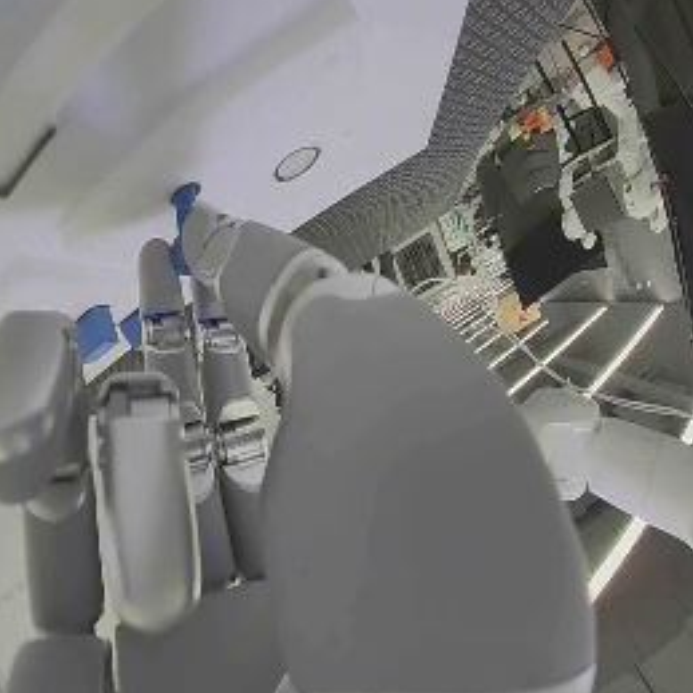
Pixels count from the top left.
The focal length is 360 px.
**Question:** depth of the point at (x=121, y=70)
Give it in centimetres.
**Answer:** It's roughly 5.8 cm from the lens.

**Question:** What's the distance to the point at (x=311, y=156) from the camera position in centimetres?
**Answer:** 14.9 cm.

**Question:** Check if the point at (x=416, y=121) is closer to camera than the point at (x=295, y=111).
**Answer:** No.

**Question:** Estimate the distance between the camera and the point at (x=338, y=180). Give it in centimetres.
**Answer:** The camera is 19.3 cm from the point at (x=338, y=180).

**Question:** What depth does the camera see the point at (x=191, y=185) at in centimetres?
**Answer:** 11.4 cm.

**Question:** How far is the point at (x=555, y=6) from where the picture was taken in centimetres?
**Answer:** About 13.2 cm from the camera.

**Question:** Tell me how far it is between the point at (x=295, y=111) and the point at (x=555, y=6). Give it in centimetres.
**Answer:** ~13.9 cm

